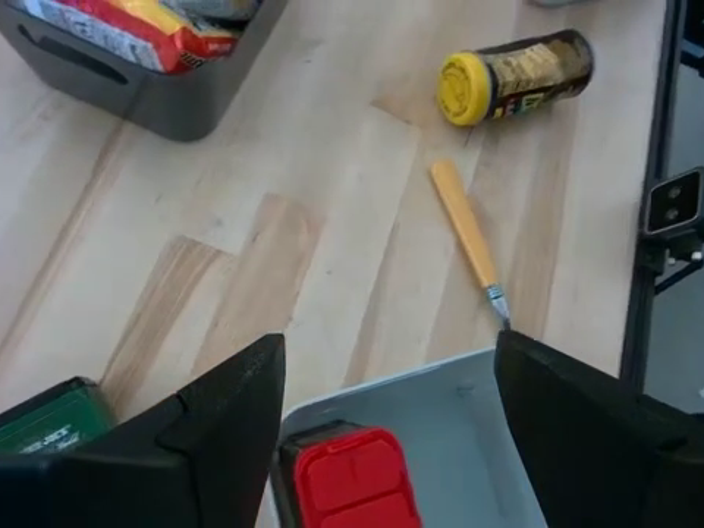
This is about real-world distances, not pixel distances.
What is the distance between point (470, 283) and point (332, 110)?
0.156 metres

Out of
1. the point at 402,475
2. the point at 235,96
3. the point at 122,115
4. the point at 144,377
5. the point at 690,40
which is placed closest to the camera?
the point at 402,475

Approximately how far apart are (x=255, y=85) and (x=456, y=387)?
0.796 feet

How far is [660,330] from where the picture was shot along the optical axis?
4.409 ft

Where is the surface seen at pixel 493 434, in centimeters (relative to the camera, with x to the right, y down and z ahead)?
(8.8, 10.6, 29.4)

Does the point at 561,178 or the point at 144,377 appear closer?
the point at 144,377

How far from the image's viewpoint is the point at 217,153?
312 millimetres

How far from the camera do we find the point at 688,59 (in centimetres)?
67.8

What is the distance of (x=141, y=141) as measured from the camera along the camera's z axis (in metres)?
0.302

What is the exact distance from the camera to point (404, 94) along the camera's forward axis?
1.170 feet

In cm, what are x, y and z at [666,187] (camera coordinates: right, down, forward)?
(23.6, -5.8, 35.4)

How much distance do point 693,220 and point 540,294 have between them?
4.41 inches

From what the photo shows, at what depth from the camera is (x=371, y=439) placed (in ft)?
0.662

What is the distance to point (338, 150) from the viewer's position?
1.089ft

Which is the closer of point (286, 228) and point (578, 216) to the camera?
point (286, 228)

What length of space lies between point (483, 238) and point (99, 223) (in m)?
0.247

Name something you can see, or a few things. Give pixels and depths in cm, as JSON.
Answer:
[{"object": "jar", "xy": [514, 77], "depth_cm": 32.5}, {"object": "red block", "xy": [346, 477], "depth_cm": 19.6}]

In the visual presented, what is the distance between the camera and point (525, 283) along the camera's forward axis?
337 millimetres
